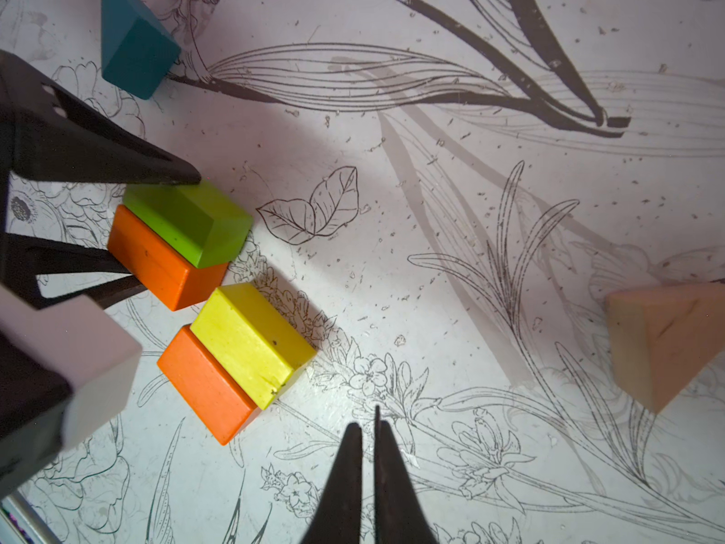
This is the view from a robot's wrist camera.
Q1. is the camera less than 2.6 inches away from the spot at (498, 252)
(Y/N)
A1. N.

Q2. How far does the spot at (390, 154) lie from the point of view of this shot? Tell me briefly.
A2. 6.6 inches or so.

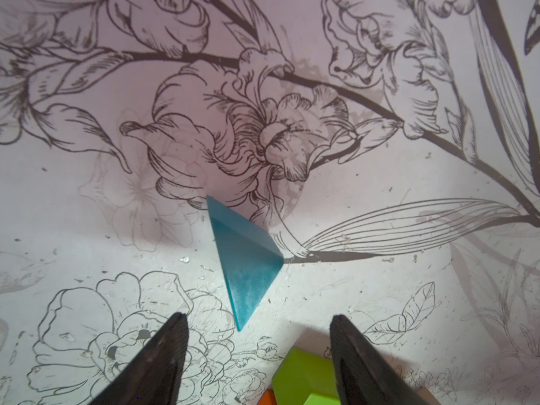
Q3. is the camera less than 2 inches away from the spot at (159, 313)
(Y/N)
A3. N.

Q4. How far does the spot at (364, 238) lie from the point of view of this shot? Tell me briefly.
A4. 5.9 inches or so.

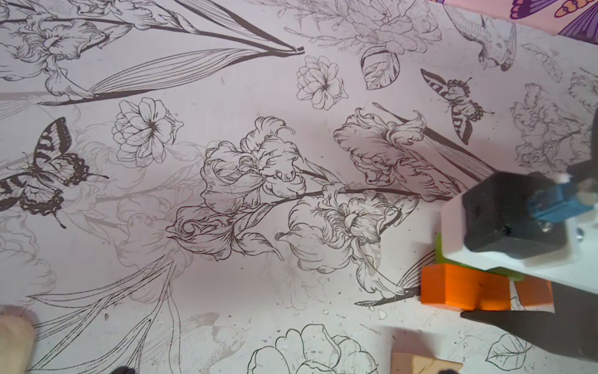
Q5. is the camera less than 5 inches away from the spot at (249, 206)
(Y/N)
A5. N.

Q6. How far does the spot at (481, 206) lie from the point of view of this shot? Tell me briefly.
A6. 6.3 inches or so.

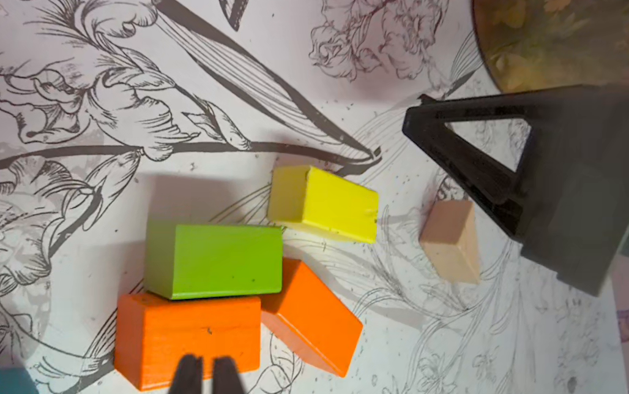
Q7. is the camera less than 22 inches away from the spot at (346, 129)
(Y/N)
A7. Y.

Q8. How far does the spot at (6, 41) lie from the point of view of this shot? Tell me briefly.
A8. 5.6 inches or so.

